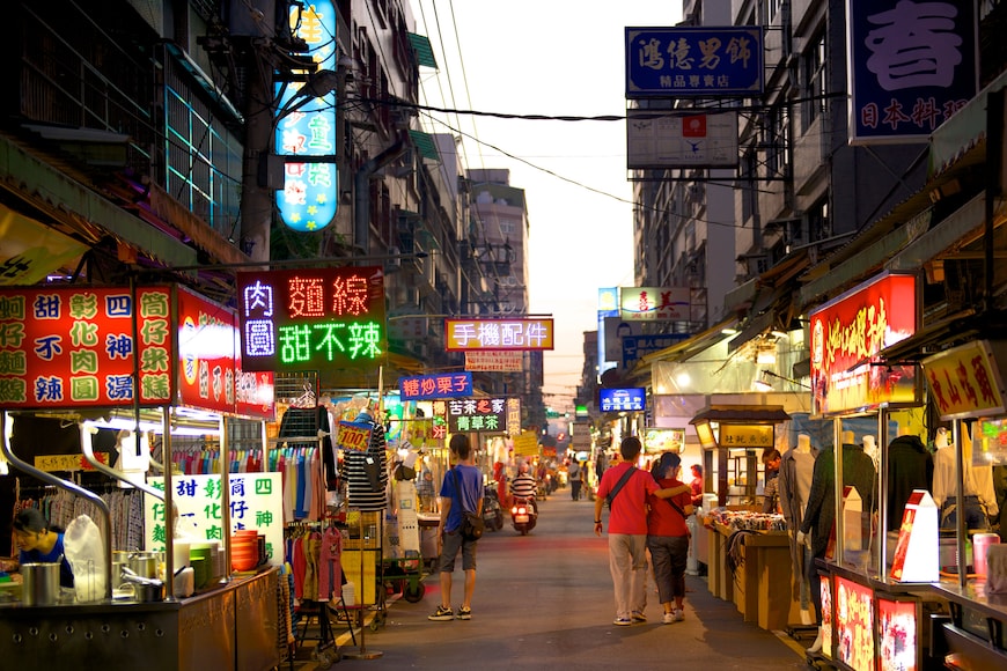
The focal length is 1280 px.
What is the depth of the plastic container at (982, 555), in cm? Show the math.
Endpoints: (985, 532), (985, 579)
Physical span ≈ 30.6 cm
Apparent span = 579 - 532 = 47 px
Depth = focal length * physical span / apparent span = 1280 * 30.6 / 47 = 833.4 cm
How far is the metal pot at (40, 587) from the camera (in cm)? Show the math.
Endpoints: (40, 563), (40, 605)
Physical span ≈ 28.5 cm
Apparent span = 605 - 563 = 42 px
Depth = focal length * physical span / apparent span = 1280 * 28.5 / 42 = 868.6 cm
